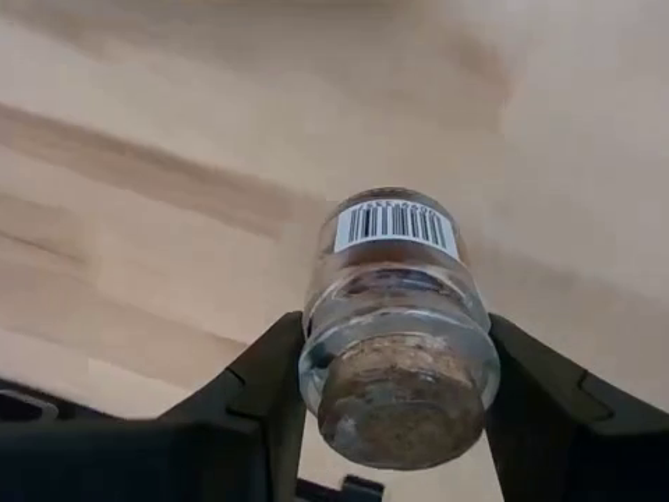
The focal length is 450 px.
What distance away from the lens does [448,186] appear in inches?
7.41

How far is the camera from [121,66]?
0.195 meters

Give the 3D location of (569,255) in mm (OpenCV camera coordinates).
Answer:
(101, 2, 190)

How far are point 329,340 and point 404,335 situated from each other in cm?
1.3

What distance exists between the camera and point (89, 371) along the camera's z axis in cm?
28.2

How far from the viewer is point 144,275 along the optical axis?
241mm

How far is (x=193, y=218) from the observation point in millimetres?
220

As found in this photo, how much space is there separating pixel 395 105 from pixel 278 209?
7.0 cm

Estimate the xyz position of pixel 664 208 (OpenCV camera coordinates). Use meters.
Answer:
(0.131, -0.017, 0.174)

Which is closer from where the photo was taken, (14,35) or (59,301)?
(14,35)

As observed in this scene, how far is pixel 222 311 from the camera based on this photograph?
24.1 cm

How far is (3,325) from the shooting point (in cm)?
27.9

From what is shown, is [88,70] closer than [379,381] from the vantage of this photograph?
No

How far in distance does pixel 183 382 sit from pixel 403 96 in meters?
0.203

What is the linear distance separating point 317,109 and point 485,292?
110 mm

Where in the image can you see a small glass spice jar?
(393,301)

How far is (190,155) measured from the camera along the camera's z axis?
20.6 cm

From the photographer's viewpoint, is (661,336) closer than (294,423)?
No
